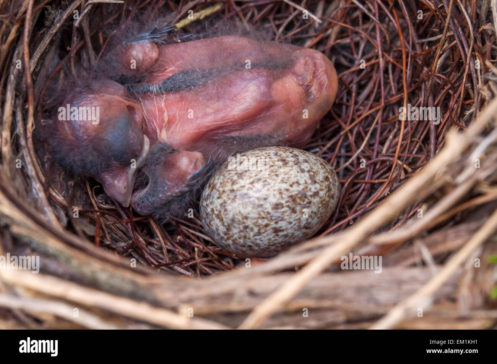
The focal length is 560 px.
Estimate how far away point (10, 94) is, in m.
0.077
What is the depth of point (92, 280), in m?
0.064
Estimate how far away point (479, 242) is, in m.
0.061
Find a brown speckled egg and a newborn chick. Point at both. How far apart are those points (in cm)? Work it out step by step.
Brown speckled egg: pixel (268, 200), depth ≈ 8.0 cm
Newborn chick: pixel (191, 112), depth ≈ 8.7 cm
Gap in the image plane ≈ 1.8 cm
Depth gap = 8.7 - 8.0 = 0.7 cm
Distance = sqrt(gap in the image plane^2 + depth gap^2) = sqrt(1.8^2 + 0.7^2) = 1.9 cm
